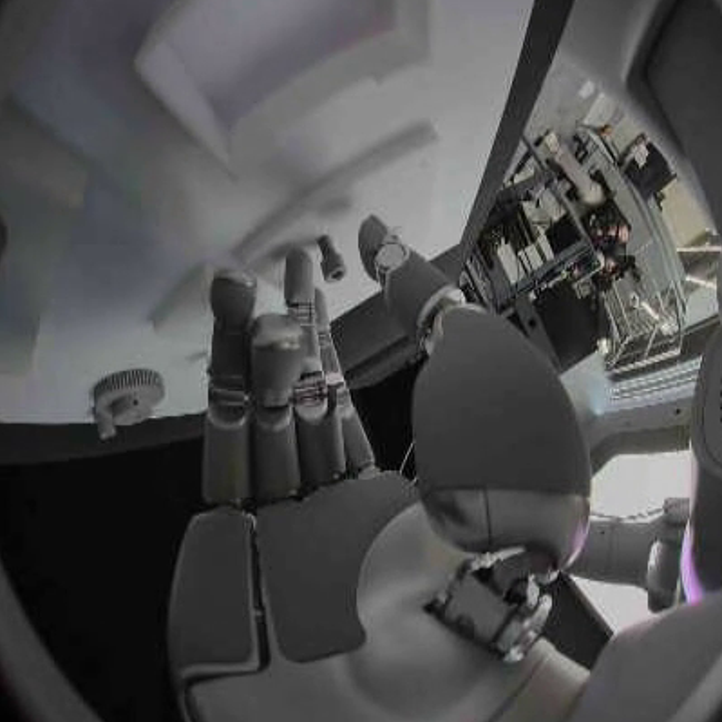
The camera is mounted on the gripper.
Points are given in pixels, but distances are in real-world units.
**Question:** Length of the straight line joining pixel [429, 190] and pixel [431, 225]?
**Answer:** 5 cm.

**Question:** I'm trying to figure out how much farther back pixel [509, 227] is than pixel [431, 225]. Any idea?
**Answer:** 77 cm.

**Question:** need distance pixel [509, 227] to pixel [196, 288]
**Answer:** 125 cm.

**Question:** Let me check the distance from pixel [344, 171] to pixel [205, 187].
**Answer:** 6 cm.

**Question:** Please report the distance between the lens and pixel [371, 171].
**Answer:** 10 cm.

**Question:** how far away is pixel [344, 171] from the camera in this shot
**Answer:** 10 cm.

